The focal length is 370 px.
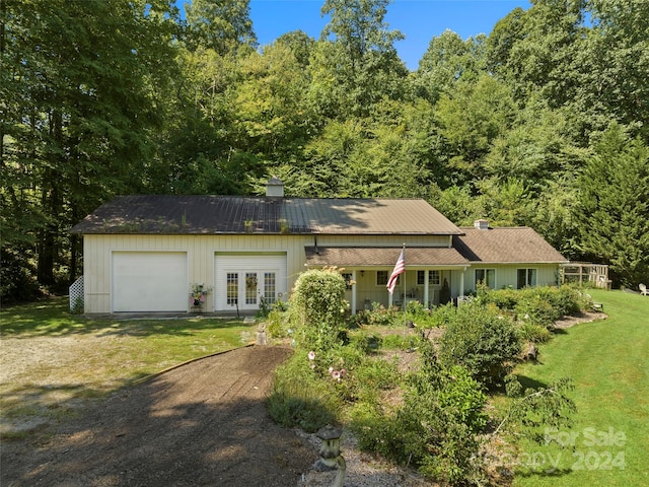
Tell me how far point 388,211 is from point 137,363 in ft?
42.2

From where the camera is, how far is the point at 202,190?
23.1m

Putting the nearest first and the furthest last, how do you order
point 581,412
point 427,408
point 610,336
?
1. point 427,408
2. point 581,412
3. point 610,336

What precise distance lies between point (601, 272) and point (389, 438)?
77.0ft

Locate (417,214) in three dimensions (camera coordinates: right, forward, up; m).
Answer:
(4.47, 17.89, 1.39)

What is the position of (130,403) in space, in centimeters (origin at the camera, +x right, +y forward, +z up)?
(-337, 645, -277)

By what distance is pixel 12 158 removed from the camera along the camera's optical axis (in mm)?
15820

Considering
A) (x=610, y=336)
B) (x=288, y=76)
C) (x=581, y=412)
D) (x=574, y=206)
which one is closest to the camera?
(x=581, y=412)

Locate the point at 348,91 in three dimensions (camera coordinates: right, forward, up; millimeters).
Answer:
(2138, 33344, 13604)

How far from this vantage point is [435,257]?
49.6 feet

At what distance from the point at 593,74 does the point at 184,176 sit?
31.3 m

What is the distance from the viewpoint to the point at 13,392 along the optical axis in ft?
22.6

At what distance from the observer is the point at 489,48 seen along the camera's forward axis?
43094mm

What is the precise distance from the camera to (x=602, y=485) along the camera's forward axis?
17.9 ft

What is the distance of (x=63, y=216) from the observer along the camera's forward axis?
19.9 meters

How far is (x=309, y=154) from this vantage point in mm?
27359

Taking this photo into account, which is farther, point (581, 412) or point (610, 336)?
point (610, 336)

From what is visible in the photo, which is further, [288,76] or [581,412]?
[288,76]

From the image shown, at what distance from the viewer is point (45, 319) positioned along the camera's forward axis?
13.2 m

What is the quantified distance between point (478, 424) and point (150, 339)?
350 inches

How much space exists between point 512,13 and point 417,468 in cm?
5053

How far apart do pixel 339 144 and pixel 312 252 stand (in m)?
15.1

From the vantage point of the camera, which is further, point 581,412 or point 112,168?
point 112,168
